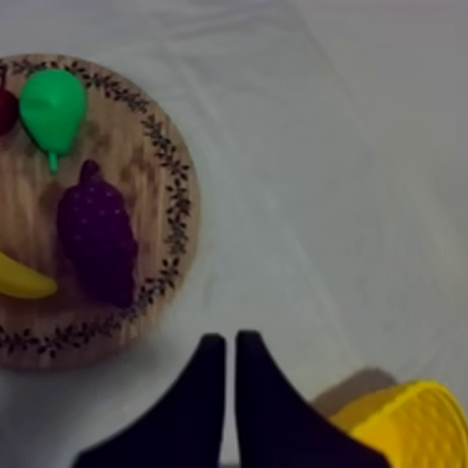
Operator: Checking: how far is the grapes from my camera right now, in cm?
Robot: The depth is 37.9 cm.
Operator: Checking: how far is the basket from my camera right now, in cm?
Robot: The depth is 48.2 cm.
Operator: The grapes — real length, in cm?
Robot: 11.0 cm, roughly.
